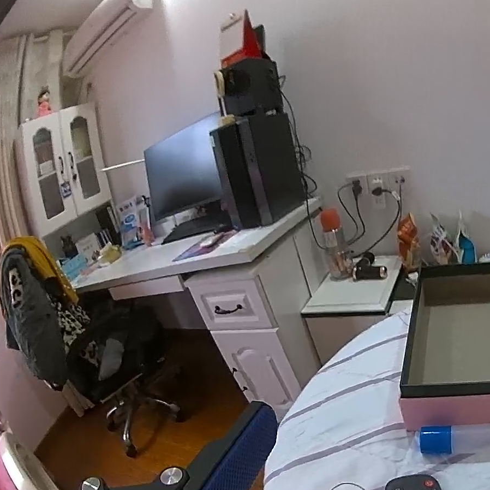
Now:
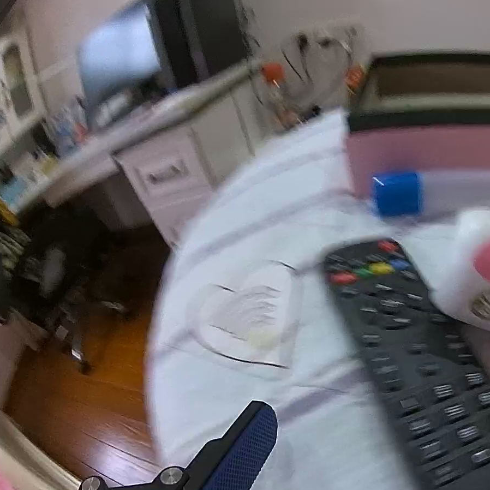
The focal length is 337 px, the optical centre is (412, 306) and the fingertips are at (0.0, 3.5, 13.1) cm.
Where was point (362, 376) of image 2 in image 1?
out of view
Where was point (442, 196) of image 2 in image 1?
[467, 443]
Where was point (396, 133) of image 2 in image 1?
[435, 399]
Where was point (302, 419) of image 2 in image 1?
out of view
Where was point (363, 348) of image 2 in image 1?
out of view
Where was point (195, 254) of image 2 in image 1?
[291, 459]
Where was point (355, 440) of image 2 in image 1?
out of view
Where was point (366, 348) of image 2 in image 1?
out of view
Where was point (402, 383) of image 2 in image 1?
out of view
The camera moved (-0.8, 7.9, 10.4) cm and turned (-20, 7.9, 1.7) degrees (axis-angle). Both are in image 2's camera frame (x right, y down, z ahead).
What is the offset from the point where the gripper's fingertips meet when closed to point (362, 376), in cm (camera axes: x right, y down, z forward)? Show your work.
Same point in image 1: out of view, so can't triangulate
Depth: about 13.0 cm
Right of the camera = (x - centre x) * depth / focal length = (362 - 412) * 13.0 / 337 = -1.9 cm
Down from the camera = (y - centre y) * depth / focal length = (376 - 306) * 13.0 / 337 = 2.7 cm
Offset = (right, down, depth) - fingertips = (-1.9, 2.7, 13.0) - (0.0, 3.5, 13.1) = (-1.9, -0.8, -0.1) cm
Would closing now pinch that exact spot? yes
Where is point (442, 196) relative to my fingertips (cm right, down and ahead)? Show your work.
Same point in image 1: (467, 443)
Lens distortion: too large to triangulate
Depth: about 18.8 cm
Right of the camera: about 1.8 cm
Down from the camera: about -6.4 cm
Offset = (right, down, depth) - fingertips = (1.8, -6.4, 18.8) - (0.0, 3.5, 13.1) = (1.8, -9.9, 5.7) cm
Would closing now pinch that exact spot? no
